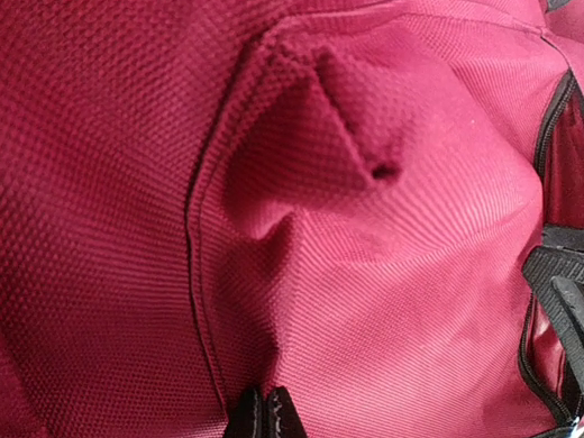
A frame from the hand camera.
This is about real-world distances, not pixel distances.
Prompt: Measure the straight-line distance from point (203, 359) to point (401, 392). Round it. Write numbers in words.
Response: eight centimetres

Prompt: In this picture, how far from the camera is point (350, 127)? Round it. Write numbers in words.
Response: seven centimetres

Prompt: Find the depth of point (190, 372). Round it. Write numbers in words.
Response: eight centimetres

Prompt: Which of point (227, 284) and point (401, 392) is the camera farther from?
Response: point (401, 392)

